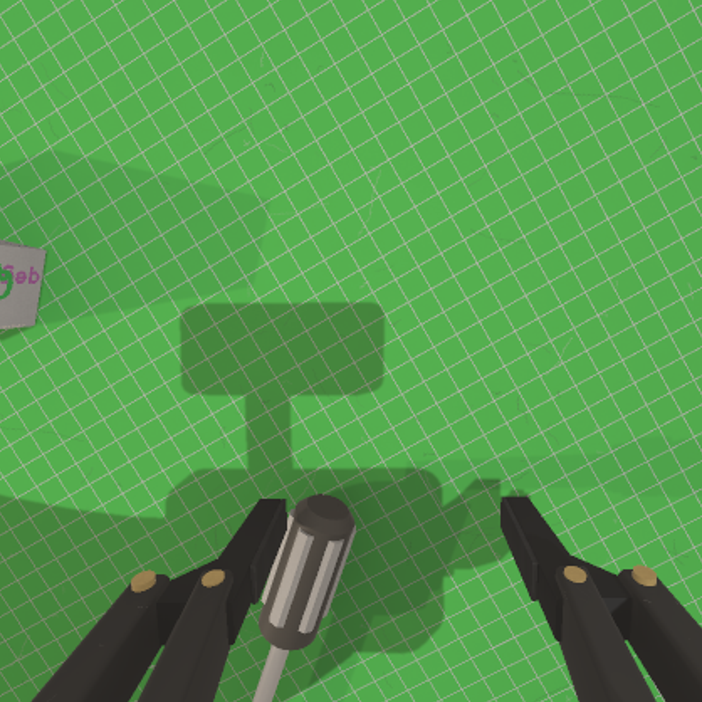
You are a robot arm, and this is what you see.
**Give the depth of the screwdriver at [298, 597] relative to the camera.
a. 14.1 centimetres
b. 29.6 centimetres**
a. 14.1 centimetres

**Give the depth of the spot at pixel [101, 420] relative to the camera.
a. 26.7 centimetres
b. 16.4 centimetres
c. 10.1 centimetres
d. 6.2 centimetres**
b. 16.4 centimetres

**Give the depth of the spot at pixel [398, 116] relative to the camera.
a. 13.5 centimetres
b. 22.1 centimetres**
a. 13.5 centimetres

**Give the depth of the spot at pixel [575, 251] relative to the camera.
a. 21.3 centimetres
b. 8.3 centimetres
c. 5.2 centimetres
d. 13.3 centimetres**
d. 13.3 centimetres

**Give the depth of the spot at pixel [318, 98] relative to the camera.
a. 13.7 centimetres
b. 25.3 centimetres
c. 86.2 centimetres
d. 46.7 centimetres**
a. 13.7 centimetres

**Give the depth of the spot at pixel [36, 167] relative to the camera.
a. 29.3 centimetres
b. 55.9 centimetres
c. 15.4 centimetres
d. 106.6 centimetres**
c. 15.4 centimetres

